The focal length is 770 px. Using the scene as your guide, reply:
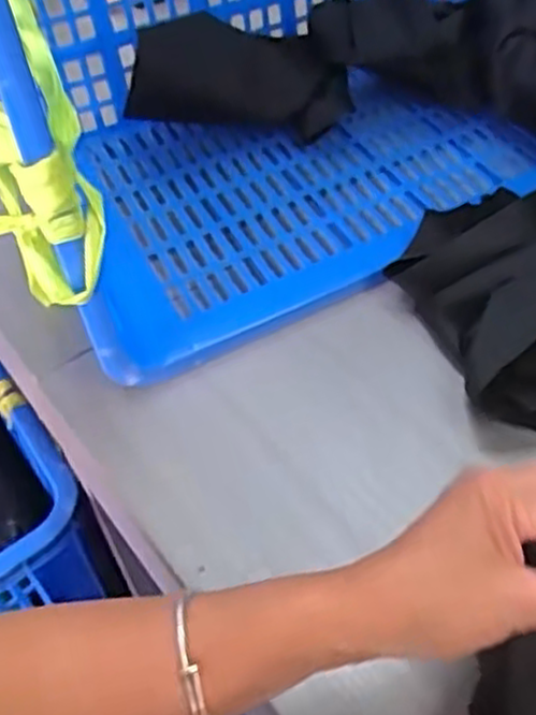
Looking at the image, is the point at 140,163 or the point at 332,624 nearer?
the point at 332,624

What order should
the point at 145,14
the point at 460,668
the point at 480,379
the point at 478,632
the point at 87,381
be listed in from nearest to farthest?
1. the point at 478,632
2. the point at 460,668
3. the point at 480,379
4. the point at 87,381
5. the point at 145,14

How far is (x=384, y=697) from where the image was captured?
0.46 metres

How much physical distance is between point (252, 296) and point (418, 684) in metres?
0.29

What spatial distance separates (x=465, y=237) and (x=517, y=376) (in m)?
0.11

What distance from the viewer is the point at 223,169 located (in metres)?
0.72

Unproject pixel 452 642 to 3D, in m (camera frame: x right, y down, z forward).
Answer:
(0.082, 0.121, 0.362)

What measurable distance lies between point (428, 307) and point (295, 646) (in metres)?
0.29

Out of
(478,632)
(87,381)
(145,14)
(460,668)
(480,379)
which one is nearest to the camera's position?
(478,632)

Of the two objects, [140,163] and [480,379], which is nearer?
[480,379]

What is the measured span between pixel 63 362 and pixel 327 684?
0.30 metres

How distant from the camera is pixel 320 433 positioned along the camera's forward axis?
58.5 cm

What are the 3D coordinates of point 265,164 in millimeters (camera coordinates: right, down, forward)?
(-2, -182, 714)

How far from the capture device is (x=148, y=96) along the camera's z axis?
0.70 meters

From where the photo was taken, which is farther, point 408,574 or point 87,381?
point 87,381

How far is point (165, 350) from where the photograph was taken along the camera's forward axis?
592mm

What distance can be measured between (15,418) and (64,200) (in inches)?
14.33

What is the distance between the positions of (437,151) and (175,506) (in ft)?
1.28

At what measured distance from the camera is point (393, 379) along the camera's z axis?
58.8 cm

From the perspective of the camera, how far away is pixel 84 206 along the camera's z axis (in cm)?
46.2

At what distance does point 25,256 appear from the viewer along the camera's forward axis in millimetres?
622

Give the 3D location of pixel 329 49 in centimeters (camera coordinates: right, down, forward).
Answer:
(5.7, -29.6, 70.7)

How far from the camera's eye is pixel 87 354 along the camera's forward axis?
2.032ft
